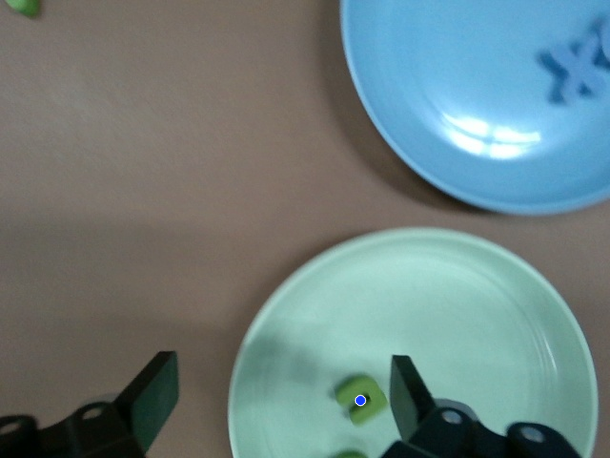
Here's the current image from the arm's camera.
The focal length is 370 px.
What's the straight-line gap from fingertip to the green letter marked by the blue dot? 7.1 centimeters
